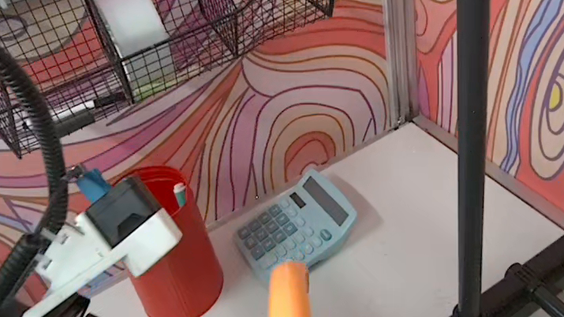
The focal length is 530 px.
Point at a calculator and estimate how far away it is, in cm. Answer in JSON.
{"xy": [301, 226], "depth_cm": 70.4}
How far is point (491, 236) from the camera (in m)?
0.670
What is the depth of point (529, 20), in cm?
64.9
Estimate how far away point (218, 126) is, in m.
0.769
